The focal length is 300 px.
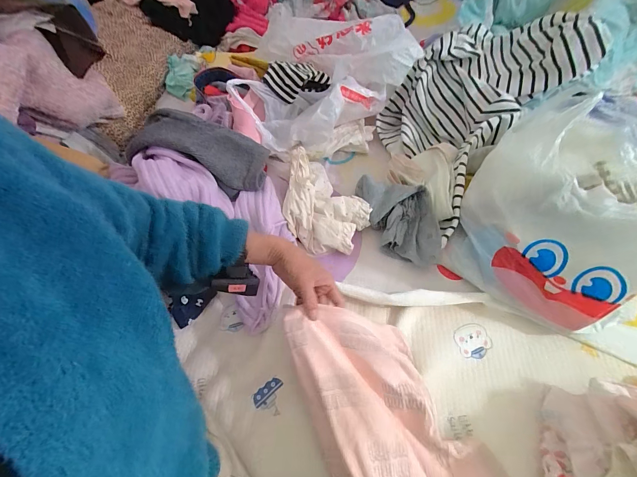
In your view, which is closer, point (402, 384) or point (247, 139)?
point (402, 384)

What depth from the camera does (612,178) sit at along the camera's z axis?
38.8 cm

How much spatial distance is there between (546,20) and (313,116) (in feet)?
1.53

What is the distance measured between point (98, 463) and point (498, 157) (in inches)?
23.51

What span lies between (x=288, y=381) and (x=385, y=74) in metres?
0.66

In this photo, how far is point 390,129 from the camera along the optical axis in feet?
2.53

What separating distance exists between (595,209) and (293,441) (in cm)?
50.9

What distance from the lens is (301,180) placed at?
1.895 ft

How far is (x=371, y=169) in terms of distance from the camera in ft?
2.23

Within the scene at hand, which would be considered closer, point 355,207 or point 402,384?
point 402,384

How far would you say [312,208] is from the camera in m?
0.57

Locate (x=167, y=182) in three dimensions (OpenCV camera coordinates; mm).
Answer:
(-268, -99, 524)

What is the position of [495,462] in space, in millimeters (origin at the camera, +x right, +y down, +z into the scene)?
(227, 286, 378)

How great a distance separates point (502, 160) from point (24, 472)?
606mm

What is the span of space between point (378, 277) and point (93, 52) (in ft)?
2.44

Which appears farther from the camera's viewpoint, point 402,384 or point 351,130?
point 351,130

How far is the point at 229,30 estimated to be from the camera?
3.469ft

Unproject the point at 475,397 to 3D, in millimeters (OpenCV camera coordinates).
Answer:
(232, 234, 435)

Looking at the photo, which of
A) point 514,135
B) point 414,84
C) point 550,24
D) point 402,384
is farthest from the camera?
point 414,84

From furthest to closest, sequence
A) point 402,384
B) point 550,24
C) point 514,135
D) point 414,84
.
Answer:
point 414,84, point 550,24, point 514,135, point 402,384

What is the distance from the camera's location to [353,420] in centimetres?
37.4

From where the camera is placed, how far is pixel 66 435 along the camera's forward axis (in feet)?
0.50

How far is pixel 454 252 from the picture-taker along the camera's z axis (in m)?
0.55
